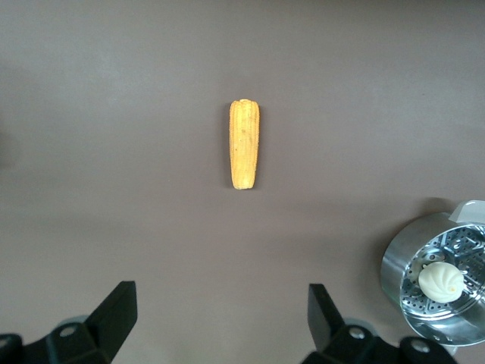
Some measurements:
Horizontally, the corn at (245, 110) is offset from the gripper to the right.
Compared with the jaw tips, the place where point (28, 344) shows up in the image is lower.
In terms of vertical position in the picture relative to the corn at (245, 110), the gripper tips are further down.
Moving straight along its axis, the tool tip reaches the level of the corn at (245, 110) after 13.6 inches.
